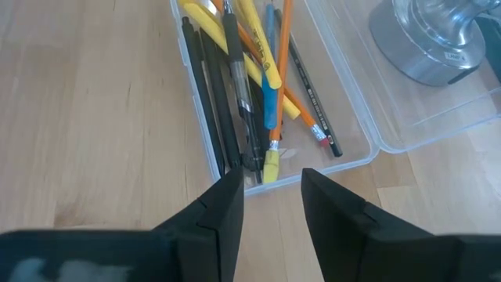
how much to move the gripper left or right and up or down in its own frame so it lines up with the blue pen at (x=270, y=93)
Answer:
Right by 4 millimetres, then up by 22 millimetres.
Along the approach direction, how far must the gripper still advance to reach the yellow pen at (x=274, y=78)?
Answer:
Roughly 95 millimetres.
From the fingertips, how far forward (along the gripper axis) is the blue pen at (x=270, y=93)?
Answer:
Roughly 97 millimetres.
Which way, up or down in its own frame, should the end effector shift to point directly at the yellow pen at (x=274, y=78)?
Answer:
Up.
